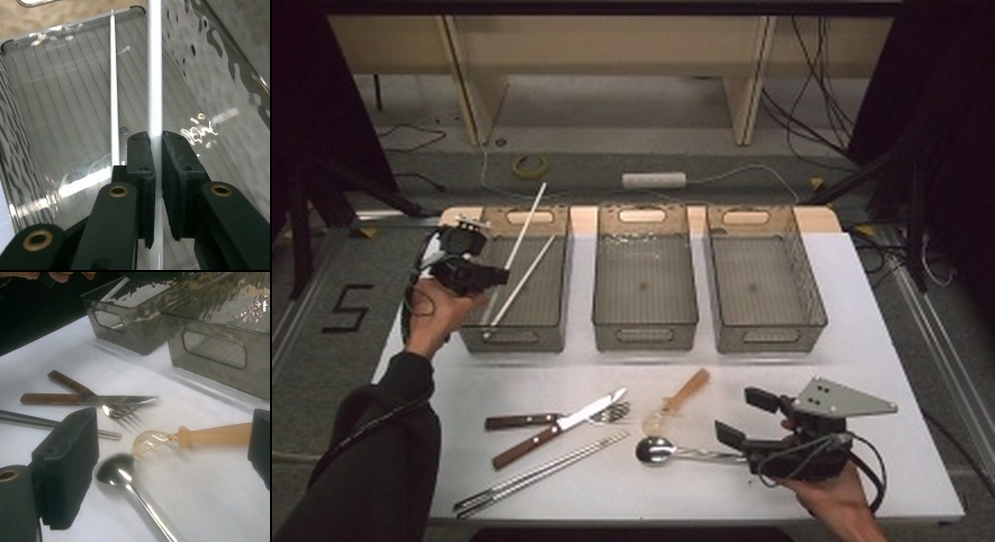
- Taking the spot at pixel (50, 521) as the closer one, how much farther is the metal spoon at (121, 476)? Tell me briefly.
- 0.142 meters, approximately.
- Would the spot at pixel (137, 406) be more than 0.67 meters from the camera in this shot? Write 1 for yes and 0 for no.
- 0
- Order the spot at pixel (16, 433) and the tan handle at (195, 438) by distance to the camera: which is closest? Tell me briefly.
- Closer: the tan handle at (195, 438)
